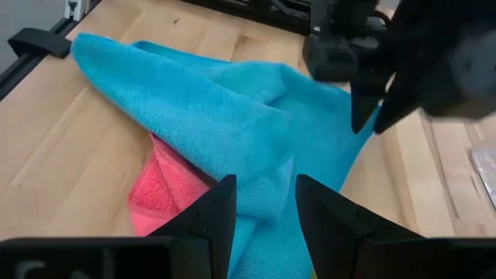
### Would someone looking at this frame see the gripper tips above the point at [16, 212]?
yes

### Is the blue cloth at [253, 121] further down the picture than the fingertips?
no

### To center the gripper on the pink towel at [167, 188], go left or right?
left

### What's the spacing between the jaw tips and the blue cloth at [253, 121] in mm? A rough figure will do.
138 millimeters

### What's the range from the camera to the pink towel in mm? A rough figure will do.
214 millimeters

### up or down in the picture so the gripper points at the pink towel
down

